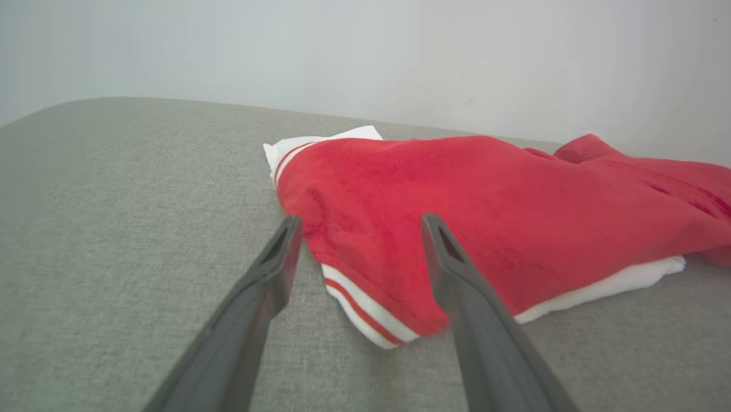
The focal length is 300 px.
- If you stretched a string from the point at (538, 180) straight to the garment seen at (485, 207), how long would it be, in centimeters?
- 5.0 centimeters
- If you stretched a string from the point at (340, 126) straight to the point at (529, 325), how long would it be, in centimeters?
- 26.1 centimeters
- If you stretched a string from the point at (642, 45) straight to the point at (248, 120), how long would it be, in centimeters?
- 67.6 centimeters
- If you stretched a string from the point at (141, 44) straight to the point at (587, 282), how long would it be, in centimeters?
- 64.7 centimeters
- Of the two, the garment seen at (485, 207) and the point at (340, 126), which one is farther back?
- the point at (340, 126)
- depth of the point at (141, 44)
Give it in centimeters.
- 45.8 centimeters
